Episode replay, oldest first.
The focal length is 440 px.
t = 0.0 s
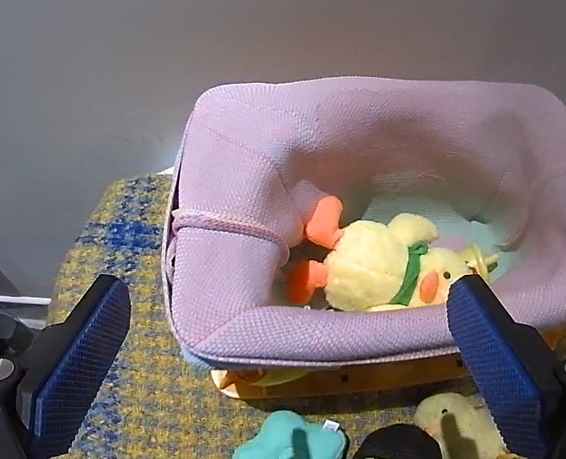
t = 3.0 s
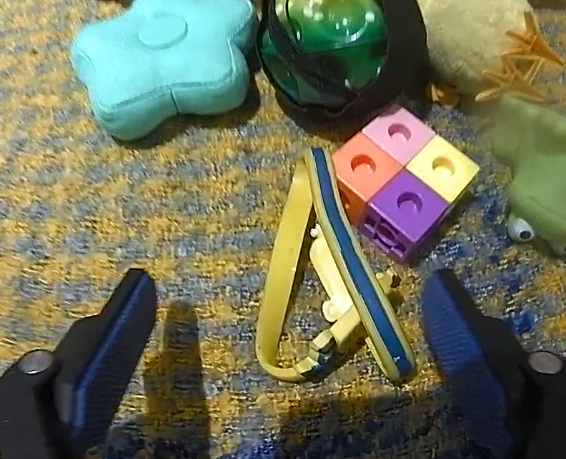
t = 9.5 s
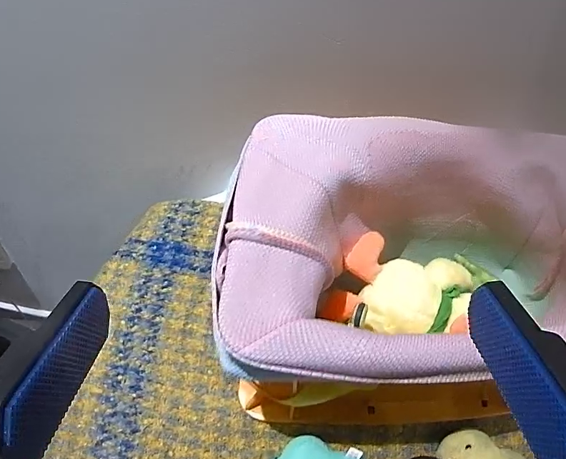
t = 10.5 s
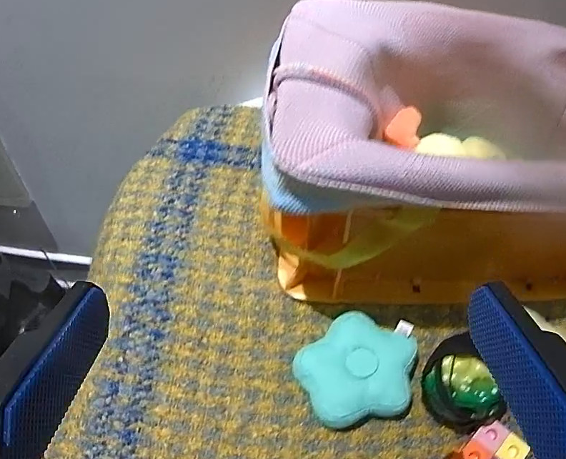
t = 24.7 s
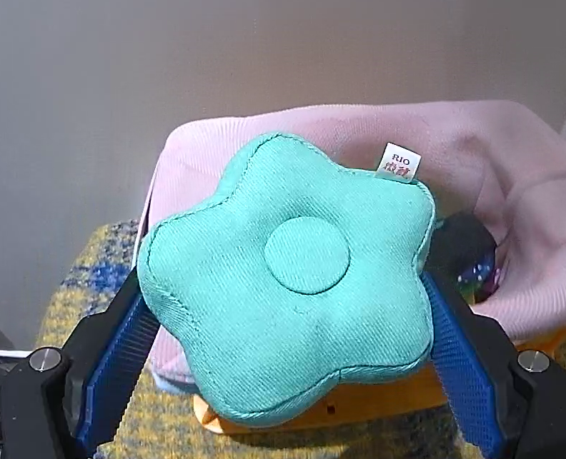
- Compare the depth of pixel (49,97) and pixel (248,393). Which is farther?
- pixel (49,97)
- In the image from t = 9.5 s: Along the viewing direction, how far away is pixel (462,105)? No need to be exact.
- ~411 mm
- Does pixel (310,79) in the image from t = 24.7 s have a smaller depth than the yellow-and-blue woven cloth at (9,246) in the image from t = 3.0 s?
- no
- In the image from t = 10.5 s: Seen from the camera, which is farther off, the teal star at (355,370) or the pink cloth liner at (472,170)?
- the teal star
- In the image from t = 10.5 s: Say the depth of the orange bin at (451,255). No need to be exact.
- ~283 mm
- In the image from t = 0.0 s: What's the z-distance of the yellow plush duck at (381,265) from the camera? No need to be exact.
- ~311 mm
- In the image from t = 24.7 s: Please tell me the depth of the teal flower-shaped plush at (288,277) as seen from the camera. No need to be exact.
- ~102 mm
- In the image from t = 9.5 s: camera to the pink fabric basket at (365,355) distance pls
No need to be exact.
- ~207 mm
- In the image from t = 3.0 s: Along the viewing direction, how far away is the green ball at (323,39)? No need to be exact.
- ~128 mm
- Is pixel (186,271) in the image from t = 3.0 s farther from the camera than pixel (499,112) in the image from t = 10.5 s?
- no
